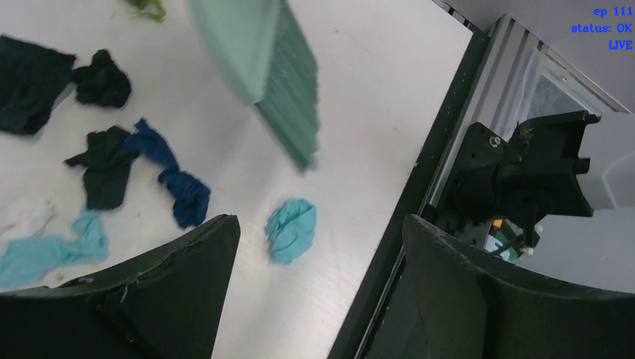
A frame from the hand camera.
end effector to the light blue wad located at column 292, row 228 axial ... 8 centimeters
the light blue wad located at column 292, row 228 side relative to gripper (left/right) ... left
